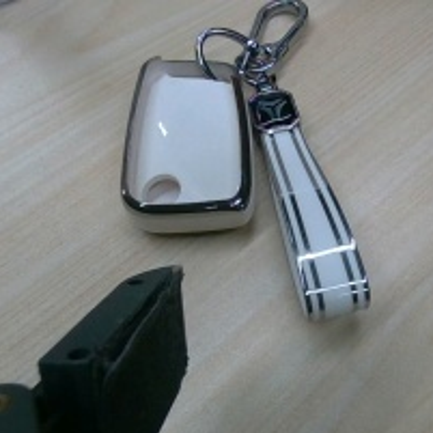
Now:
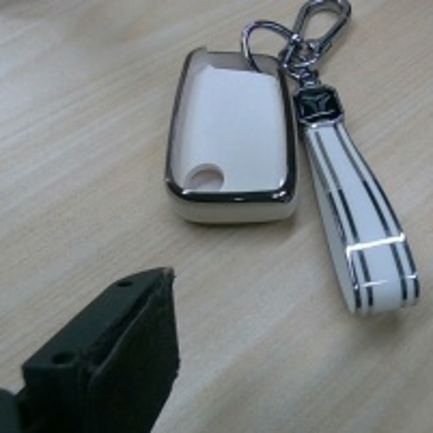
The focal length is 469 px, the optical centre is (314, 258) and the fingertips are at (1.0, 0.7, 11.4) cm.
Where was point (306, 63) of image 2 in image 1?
[263, 68]
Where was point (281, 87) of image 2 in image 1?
[236, 94]
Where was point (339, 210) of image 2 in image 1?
[291, 218]
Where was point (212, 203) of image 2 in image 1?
[168, 214]
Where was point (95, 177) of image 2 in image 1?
[55, 191]
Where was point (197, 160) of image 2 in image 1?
[153, 171]
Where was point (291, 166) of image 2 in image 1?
[246, 174]
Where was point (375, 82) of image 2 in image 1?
[334, 84]
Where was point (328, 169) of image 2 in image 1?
[282, 176]
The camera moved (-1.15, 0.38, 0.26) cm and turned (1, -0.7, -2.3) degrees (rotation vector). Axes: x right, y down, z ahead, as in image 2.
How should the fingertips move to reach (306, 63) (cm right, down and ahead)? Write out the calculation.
Match in image 1: (263, 68)
Lens distortion: small
Corrected for the turn = (263, 68) rotated by (-1, 0.7, 2.3) degrees = (277, 76)
Shift in x = 277 − 306 = -29 px
Pixels from centre = 277 − 314 = -37 px
Depth = (focal length × move right − pixels from centre × move ahead) ÷ shift = (469 × (-1.15) − (-37) × 0.26) ÷ (-29) = (-539.35 − (-9.62)) ÷ (-29) = -529.73 ÷ (-29) = 18.3 cm
Right of the camera = (x − centre x) × depth ÷ focal length = (306 − 314) × 18.3 ÷ 469 = -0.3 cm
Down from the camera = (y − centre y) × depth ÷ focal length = (63 − 258) × 18.3 ÷ 469 = -7.6 cm
From the fingertips = (right, down, depth) − fingertips = (-0.3, -7.6, 18.3) − (1.0, 0.7, 11.4) = (-1.3, -8.3, 6.9) cm
Would the fingertips close on that exact spot? no
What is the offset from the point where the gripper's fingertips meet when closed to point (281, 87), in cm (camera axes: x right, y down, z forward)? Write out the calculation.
Match in image 1: (236, 94)
Lens distortion: small
Corrected for the turn = (236, 94) rotated by (-1, 0.7, 2.3) degrees = (249, 101)
Shift in x = 249 − 281 = -32 px
Pixels from centre = 249 − 314 = -65 px
Depth = (focal length × move right − pixels from centre × move ahead) ÷ shift = (469 × (-1.15) − (-65) × 0.26) ÷ (-32) = (-539.35 − (-16.9)) ÷ (-32) = -522.45 ÷ (-32) = 16.3 cm
Right of the camera = (x − centre x) × depth ÷ focal length = (281 − 314) × 16.3 ÷ 469 = -1.1 cm
Down from the camera = (y − centre y) × depth ÷ focal length = (87 − 258) × 16.3 ÷ 469 = -5.9 cm
From the fingertips = (right, down, depth) − fingertips = (-1.1, -5.9, 16.3) − (1.0, 0.7, 11.4) = (-2.1, -6.6, 4.9) cm
Would the fingertips close on that exact spot? no
